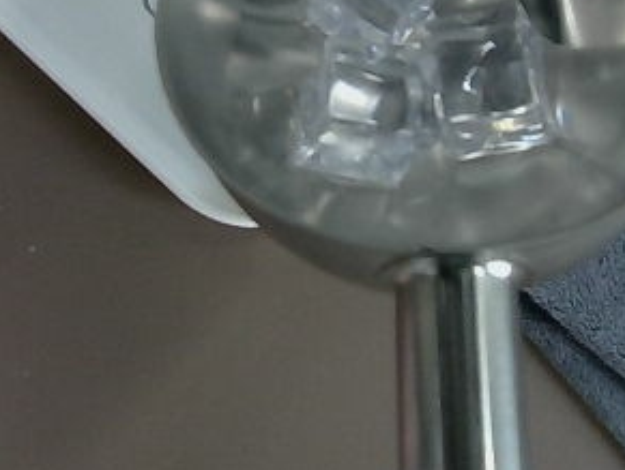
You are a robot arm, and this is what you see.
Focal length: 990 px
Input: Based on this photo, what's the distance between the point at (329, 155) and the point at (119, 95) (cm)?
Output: Roughly 20.0 centimetres in a straight line.
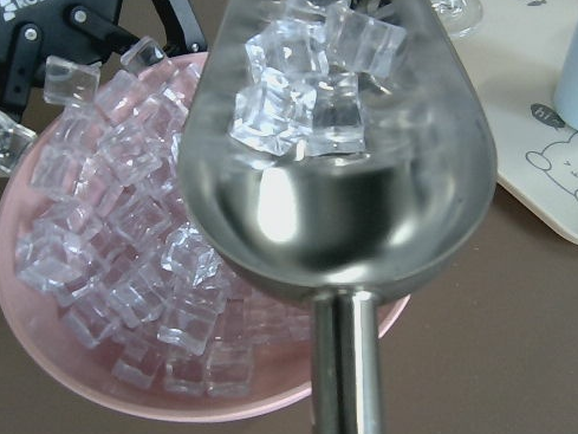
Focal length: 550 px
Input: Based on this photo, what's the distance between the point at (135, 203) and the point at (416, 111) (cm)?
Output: Roughly 19.5 centimetres in a straight line.
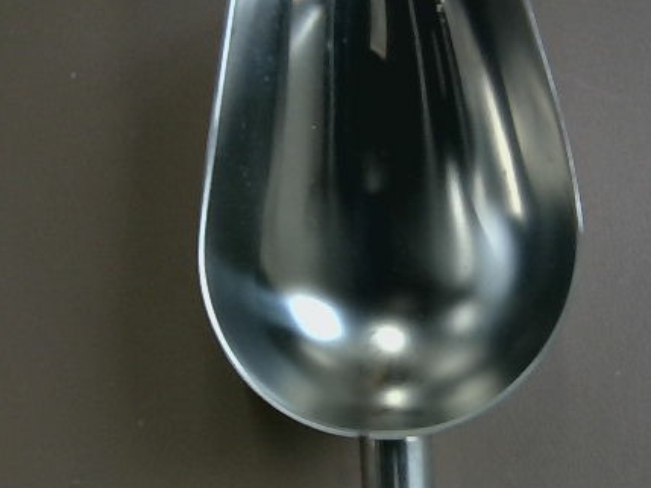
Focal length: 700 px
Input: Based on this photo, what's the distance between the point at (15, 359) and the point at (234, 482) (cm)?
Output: Roughly 8.4 centimetres in a straight line.
